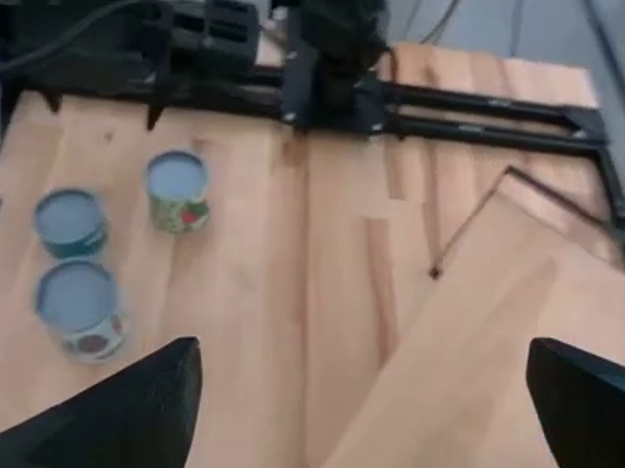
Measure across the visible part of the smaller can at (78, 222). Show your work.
Real span ≈ 6.2 cm
Edges: (35, 226), (104, 220)
Span in the image = √((104 − 35)² + (226 − 220)²) = 69 px
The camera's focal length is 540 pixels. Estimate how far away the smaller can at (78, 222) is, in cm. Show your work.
Depth = focal length × real span / span in the image = 540 × 6.2 / 69 = 48.5 cm
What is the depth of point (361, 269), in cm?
57.5
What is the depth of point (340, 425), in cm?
48.9
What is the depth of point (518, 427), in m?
0.366
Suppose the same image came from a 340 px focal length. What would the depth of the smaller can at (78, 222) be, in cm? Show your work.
Depth = focal length × real span / span in the image = 340 × 6.2 / 69 = 30.6 cm
